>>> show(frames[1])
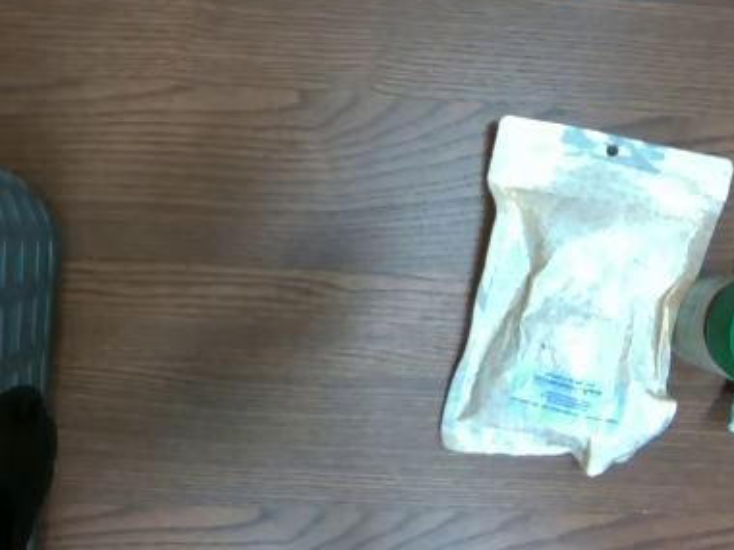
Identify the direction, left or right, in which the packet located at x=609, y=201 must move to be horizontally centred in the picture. left
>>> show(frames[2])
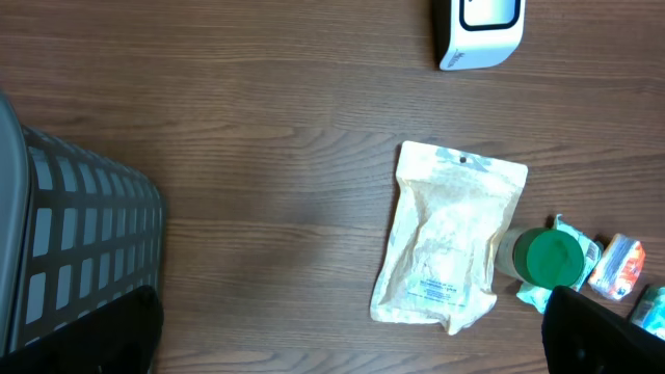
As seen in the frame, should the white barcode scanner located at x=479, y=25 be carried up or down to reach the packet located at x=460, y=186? down
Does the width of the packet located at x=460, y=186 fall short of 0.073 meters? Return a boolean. false
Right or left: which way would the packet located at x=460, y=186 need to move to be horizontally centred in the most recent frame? left
